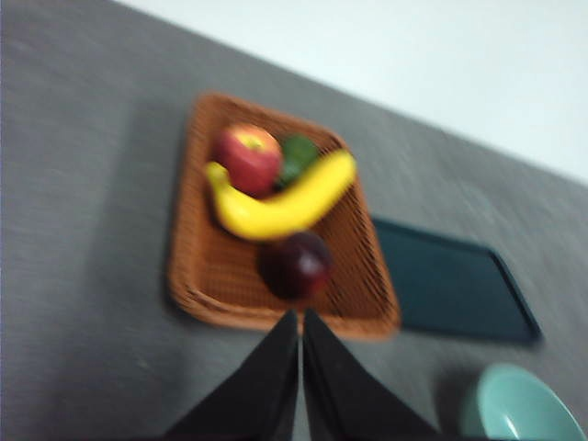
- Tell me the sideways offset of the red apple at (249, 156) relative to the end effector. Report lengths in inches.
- left 2.0 inches
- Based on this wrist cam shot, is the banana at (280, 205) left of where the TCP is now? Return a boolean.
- true
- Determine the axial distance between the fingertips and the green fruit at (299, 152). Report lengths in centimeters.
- 35.3 centimeters
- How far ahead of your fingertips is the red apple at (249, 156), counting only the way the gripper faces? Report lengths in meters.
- 0.288 meters
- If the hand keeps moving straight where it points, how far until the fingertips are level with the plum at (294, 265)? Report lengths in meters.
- 0.214 meters
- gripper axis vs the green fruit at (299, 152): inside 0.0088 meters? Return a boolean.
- false
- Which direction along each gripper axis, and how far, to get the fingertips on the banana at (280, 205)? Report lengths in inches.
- left 0.8 inches, down 2.2 inches, forward 11.0 inches
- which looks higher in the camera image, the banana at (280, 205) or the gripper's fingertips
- the banana at (280, 205)
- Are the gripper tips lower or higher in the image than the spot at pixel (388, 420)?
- higher
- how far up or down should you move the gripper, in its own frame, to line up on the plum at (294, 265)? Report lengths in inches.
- down 3.5 inches
